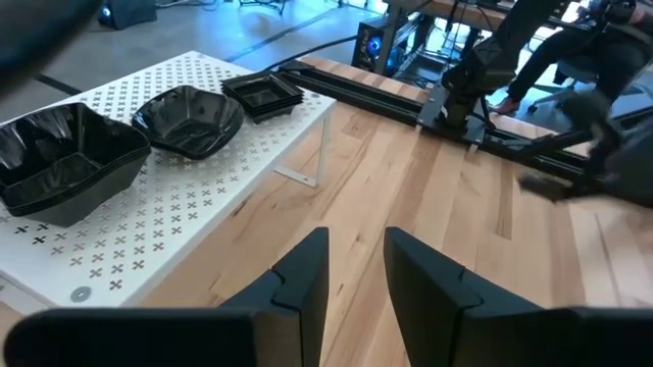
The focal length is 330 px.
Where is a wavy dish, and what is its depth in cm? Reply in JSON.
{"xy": [190, 119], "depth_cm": 31.0}
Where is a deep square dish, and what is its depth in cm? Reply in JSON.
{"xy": [63, 159], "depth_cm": 24.6}
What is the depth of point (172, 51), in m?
2.611
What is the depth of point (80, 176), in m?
0.244
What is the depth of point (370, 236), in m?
0.427
